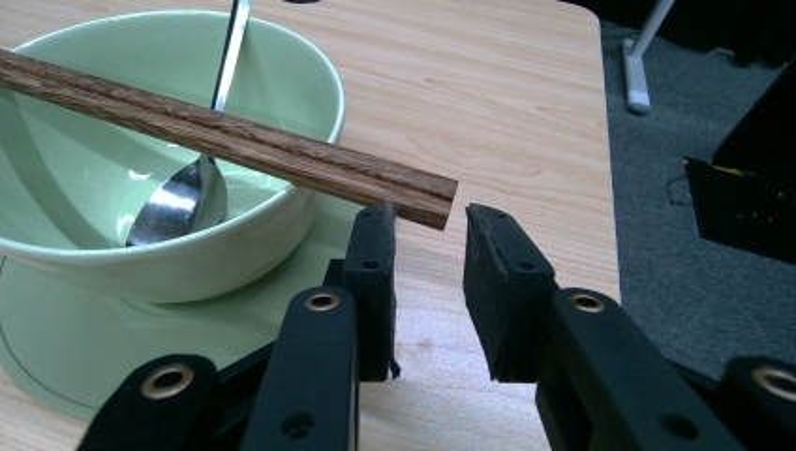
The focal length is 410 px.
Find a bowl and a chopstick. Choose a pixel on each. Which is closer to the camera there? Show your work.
Bowl: pixel (83, 168), depth ≈ 16.3 cm
Chopstick: pixel (338, 171), depth ≈ 10.2 cm
Depths: 10.2 < 16.3
Closer to the camera: chopstick
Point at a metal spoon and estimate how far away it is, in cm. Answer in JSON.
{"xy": [183, 209], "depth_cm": 15.3}
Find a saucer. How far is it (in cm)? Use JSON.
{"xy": [81, 335], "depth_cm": 14.7}
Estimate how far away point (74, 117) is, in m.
0.16
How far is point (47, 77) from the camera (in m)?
0.13
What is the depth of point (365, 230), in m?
0.09
